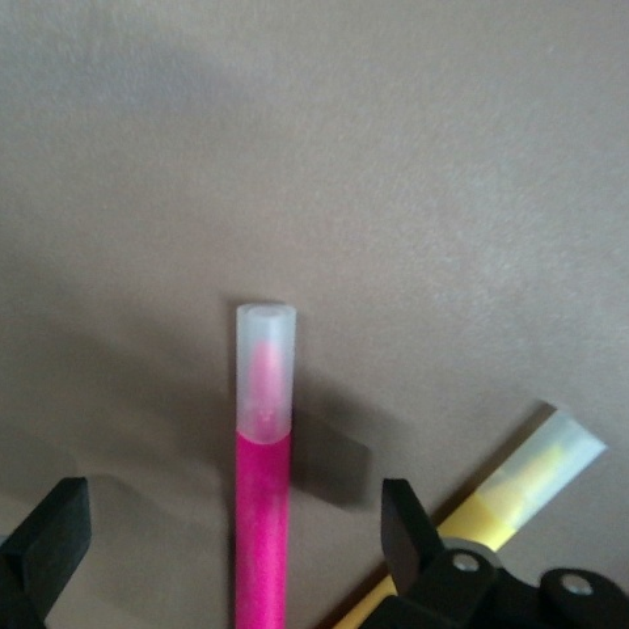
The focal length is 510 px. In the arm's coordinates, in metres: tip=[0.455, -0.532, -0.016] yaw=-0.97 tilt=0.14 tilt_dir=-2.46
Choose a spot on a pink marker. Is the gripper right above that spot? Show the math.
Pink marker: pixel (266, 326)
Spot straight below the gripper: (236, 512)
Gap right in the image: about 0.011 m
Gap up in the image: about 0.065 m
Image right, in the arm's axes = (cos(yaw), sin(yaw)) = (cos(-0.97), sin(-0.97)) = (0.565, -0.825)
Image up, in the arm's axes = (-sin(yaw), cos(yaw)) = (0.825, 0.565)
Move = gap right * image right + gap up * image up = 0.011 * (0.565, -0.825) + 0.065 * (0.825, 0.565) = (0.060, 0.028) m
Target = tip + move = (0.455, -0.532) + (0.060, 0.028) = (0.515, -0.504) m
Distance to move = sqrt(0.060^2 + 0.028^2) = 0.066 m
Lined up (within 0.02 m)? 0.066 >= 0.02, so no
